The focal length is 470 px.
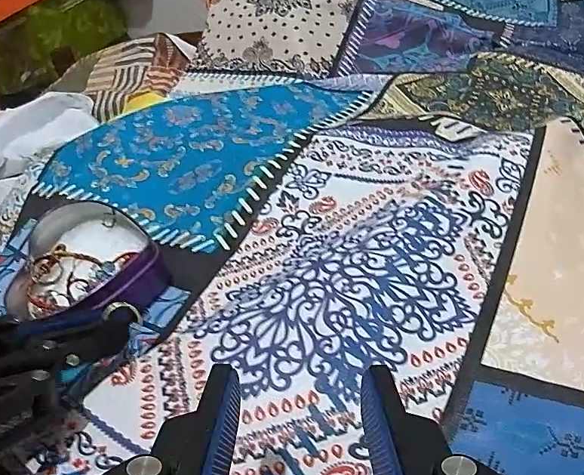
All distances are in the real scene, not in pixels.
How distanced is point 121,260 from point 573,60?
565 mm

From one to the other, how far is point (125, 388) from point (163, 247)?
130mm

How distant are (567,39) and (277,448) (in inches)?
24.79

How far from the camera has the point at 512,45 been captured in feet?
1.76

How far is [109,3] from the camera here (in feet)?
5.02

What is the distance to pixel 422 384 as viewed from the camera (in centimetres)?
15.8

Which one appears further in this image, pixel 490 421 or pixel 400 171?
pixel 400 171

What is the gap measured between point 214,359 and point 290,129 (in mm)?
231

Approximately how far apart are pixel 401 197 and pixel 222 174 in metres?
0.14

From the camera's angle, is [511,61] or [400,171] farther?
[511,61]

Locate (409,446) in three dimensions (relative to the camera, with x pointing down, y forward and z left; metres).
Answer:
(0.041, 0.084, -0.023)

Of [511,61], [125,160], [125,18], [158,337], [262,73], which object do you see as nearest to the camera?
[158,337]

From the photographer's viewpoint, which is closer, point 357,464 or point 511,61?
point 357,464

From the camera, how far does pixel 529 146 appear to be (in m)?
0.25

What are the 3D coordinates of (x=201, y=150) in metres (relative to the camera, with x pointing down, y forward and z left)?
(-0.068, 0.356, 0.071)

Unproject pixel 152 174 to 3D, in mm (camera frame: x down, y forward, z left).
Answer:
(-50, 352, 108)

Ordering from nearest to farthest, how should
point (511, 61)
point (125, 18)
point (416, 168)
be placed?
point (416, 168)
point (511, 61)
point (125, 18)

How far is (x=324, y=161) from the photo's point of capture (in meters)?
0.32

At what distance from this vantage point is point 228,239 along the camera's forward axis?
0.956 feet

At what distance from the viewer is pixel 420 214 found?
217mm

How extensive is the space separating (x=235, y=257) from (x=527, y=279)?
166mm

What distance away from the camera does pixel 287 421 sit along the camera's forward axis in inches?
6.24

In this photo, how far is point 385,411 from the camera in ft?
0.32
